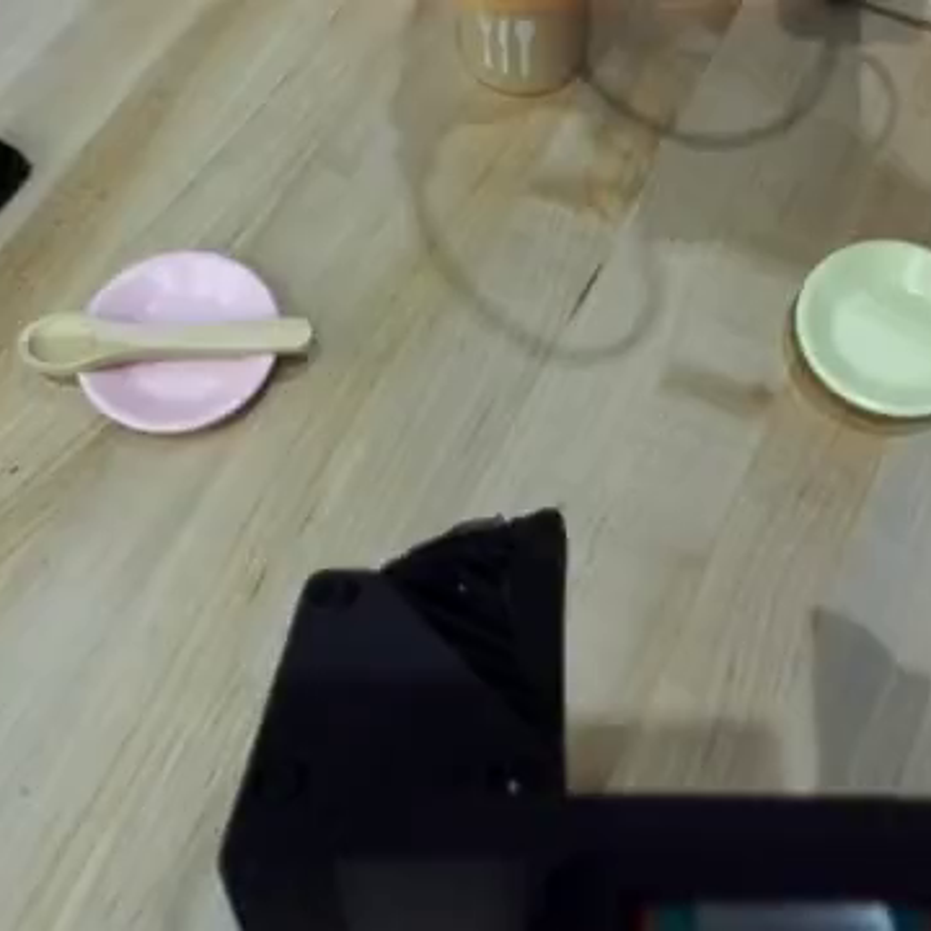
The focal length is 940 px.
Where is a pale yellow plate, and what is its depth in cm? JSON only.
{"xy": [896, 327], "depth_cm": 38.5}
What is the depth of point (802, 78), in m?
0.435
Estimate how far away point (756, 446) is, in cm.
37.0
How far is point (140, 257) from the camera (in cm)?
39.4
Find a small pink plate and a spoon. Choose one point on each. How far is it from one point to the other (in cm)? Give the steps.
Small pink plate: pixel (182, 285), depth: about 38.1 cm
Spoon: pixel (73, 345), depth: about 36.3 cm
Difference in the image plane: about 4.3 cm
Depth difference = 38.1 - 36.3 = 1.8 cm
Distance = sqrt(difference in the image plane^2 + depth difference^2) = sqrt(4.3^2 + 1.8^2) = 4.7 cm
